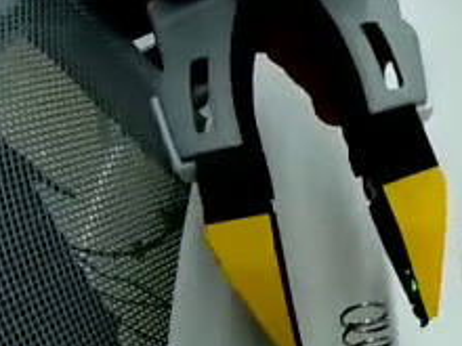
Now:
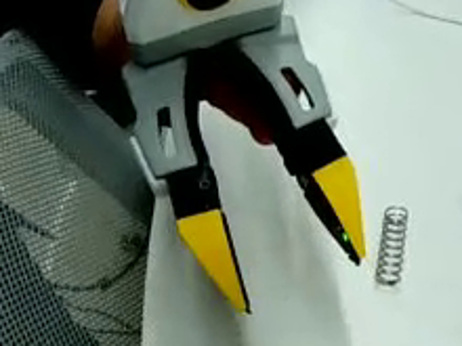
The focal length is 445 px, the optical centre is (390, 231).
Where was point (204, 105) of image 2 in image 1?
[262, 59]
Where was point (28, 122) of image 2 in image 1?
[52, 61]
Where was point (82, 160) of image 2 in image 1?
[115, 109]
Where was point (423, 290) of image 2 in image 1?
out of view
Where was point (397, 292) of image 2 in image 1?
out of view
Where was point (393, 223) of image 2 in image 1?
out of view
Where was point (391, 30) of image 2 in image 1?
out of view
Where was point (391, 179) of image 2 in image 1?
out of view
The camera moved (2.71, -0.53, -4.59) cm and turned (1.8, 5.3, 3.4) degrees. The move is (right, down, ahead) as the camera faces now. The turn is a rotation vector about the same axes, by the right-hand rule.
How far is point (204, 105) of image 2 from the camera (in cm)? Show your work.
In image 1: (262, 59)
Lens distortion: too large to triangulate
Estimated depth ≈ 35.0 cm
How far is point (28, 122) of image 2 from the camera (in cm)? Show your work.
In image 1: (52, 61)
Lens distortion: too large to triangulate
Estimated depth ≈ 20.3 cm
